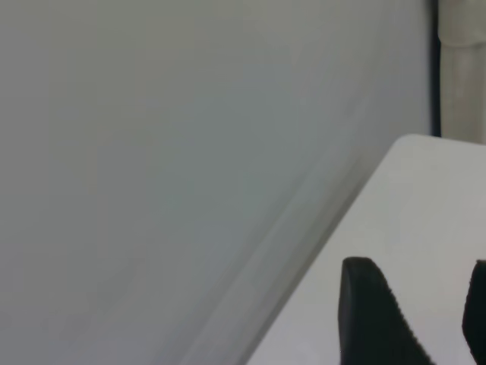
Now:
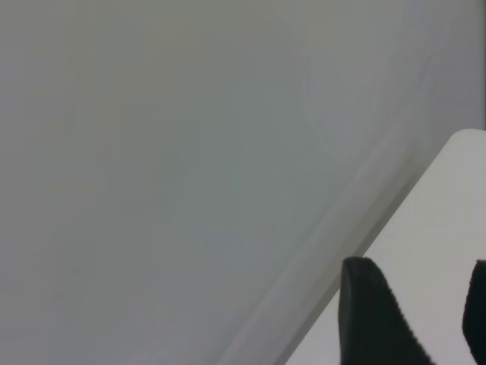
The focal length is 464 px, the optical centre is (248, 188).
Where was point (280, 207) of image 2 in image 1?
[226, 217]
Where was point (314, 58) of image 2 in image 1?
[255, 65]
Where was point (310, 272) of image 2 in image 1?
[260, 282]
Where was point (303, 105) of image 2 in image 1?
[246, 113]
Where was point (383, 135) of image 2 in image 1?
[329, 142]
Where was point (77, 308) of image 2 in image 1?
[2, 335]
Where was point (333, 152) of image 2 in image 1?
[279, 160]
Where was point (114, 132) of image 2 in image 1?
[36, 145]
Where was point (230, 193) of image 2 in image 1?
[171, 205]
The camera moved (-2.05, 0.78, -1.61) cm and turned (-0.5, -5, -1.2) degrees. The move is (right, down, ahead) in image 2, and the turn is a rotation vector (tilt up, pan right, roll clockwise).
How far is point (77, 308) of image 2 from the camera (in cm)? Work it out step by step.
In image 1: (2, 335)
Lens distortion: small
Corrected for the turn = (2, 335) rotated by (0.5, 5, 1.2) degrees = (49, 320)
Disparity in x = 49 - 77 = -28 px
Pixels from centre = 49 - 248 = -199 px
Depth = (focal length * move right - pixels from centre * move ahead) / disparity = (464 * (-2.05) - (-199) * (-1.61)) / (-28) = (-951.2 - 320.39) / (-28) = -1271.59 / (-28) = 45.4 cm
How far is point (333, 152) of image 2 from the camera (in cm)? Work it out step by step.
In image 1: (279, 160)
Lens distortion: small
Corrected for the turn = (279, 160) rotated by (0.5, 5, 1.2) degrees = (321, 157)
Disparity in x = 321 - 333 = -12 px
Pixels from centre = 321 - 248 = 73 px
Depth = (focal length * move right - pixels from centre * move ahead) / disparity = (464 * (-2.05) - 73 * (-1.61)) / (-12) = (-951.2 - (-117.53)) / (-12) = -833.67 / (-12) = 69.5 cm
